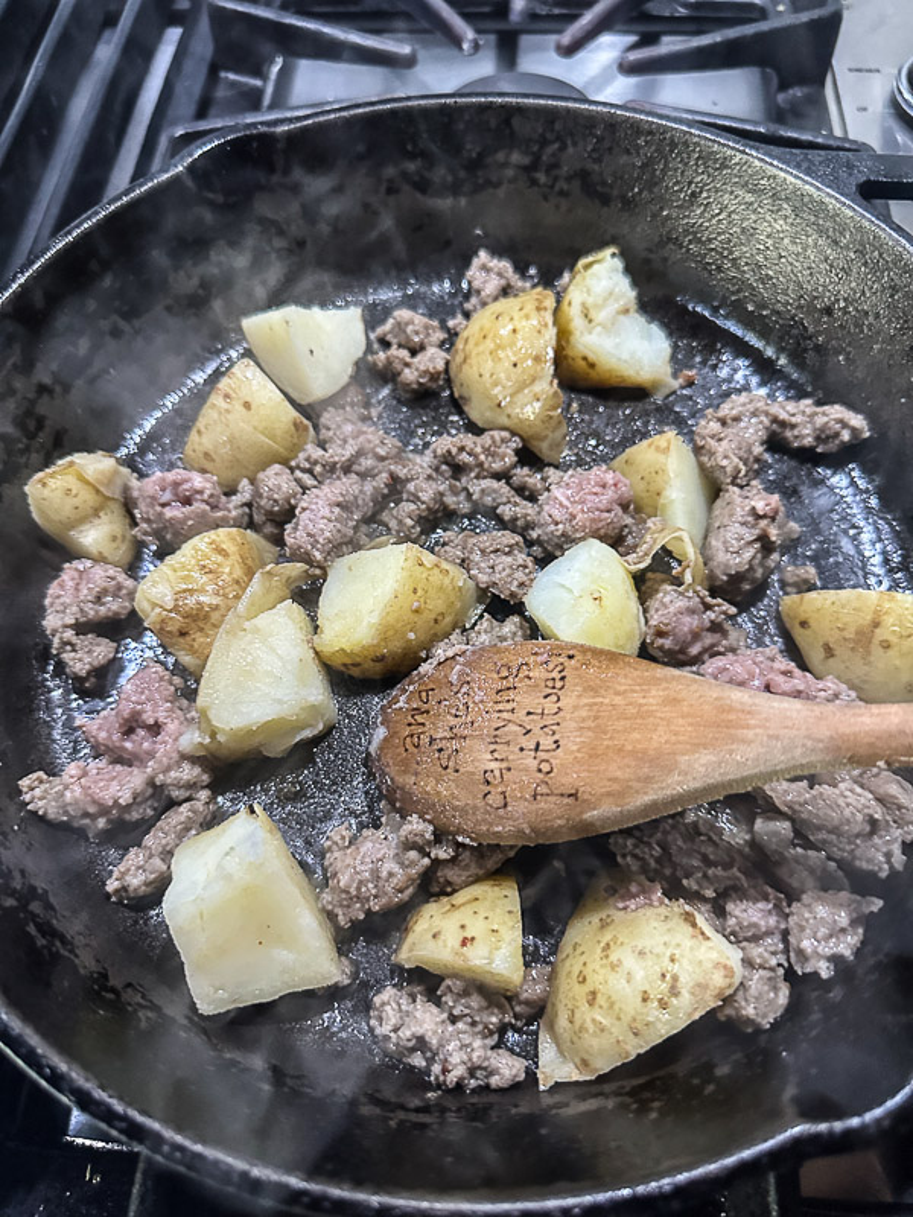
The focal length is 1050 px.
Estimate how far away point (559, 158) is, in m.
0.374
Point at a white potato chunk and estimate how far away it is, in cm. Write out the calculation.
Position in the image: (247, 916)
Opposite edges: (215, 828), (274, 997)
Apparent size = √((274 − 215)² + (997 − 828)²) = 179 px
Real size ≈ 4.7 cm
Distance = focal length × real size / apparent size = 1050 × 4.7 / 179 = 27.6 cm
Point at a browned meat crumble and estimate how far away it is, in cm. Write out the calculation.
Position in the image: (125, 761)
Opposite edges: (52, 822), (189, 703)
Apparent size = √((189 − 52)² + (822 − 703)²) = 181 px
Real size ≈ 5.2 cm
Distance = focal length × real size / apparent size = 1050 × 5.2 / 181 = 30.2 cm
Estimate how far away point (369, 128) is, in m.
0.367
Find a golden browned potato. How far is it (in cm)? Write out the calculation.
Position in the image: (629, 983)
Opposite edges: (539, 1056), (706, 921)
Apparent size = √((706 − 539)² + (1056 − 921)²) = 215 px
Real size ≈ 5.4 cm
Distance = focal length × real size / apparent size = 1050 × 5.4 / 215 = 26.4 cm
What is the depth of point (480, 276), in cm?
38.3
